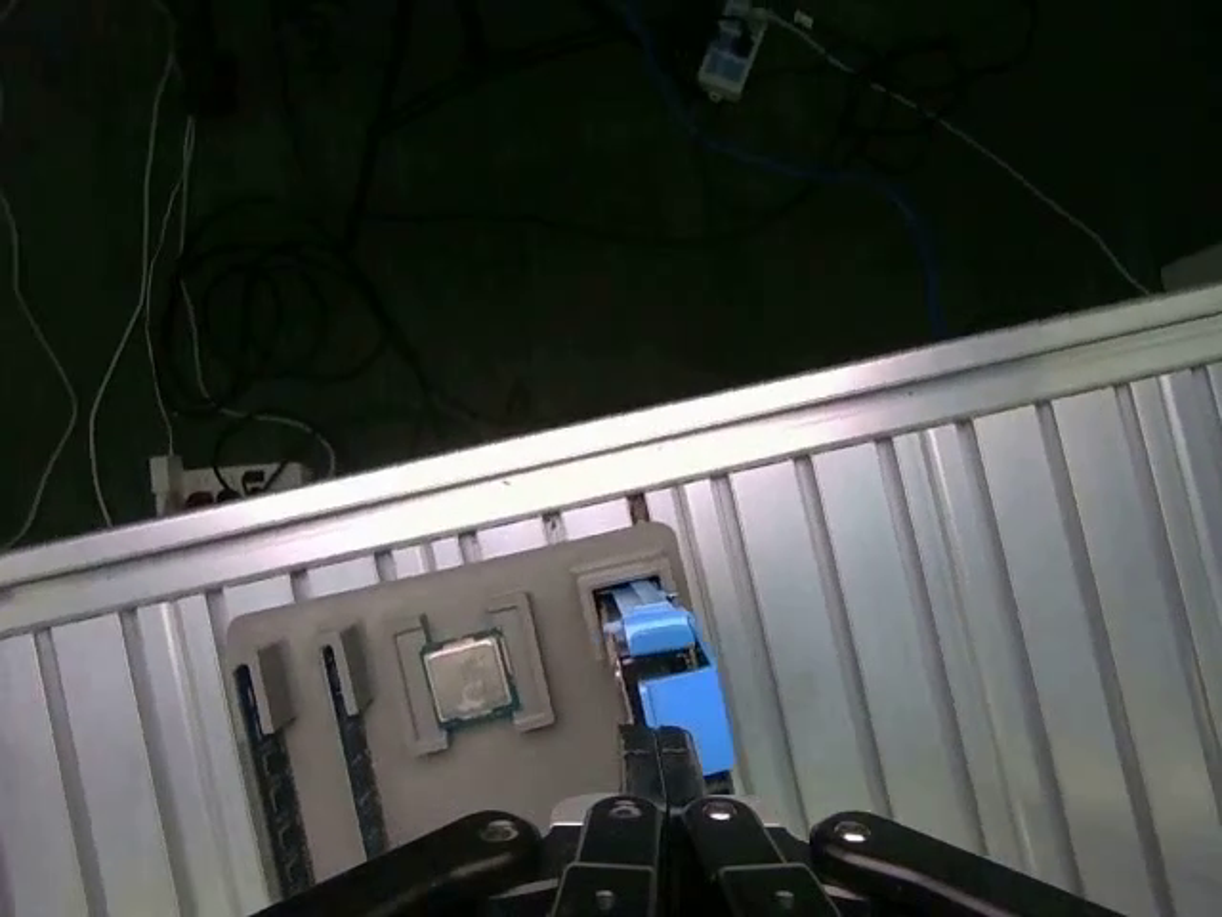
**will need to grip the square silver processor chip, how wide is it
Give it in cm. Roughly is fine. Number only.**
3

